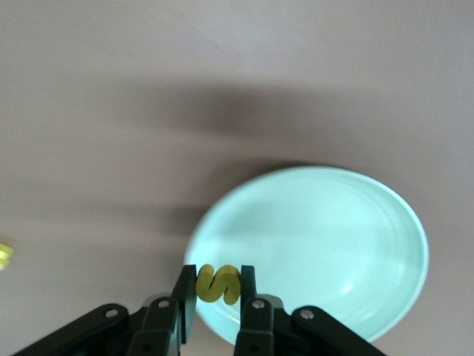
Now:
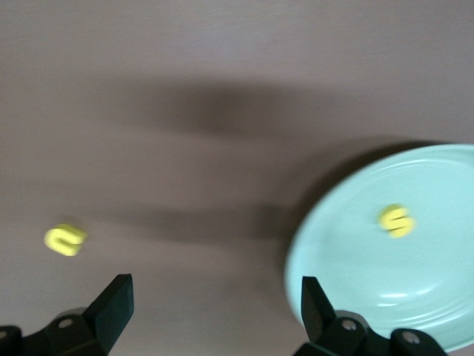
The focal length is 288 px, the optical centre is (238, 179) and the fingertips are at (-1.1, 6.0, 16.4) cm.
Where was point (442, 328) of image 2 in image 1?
[363, 322]
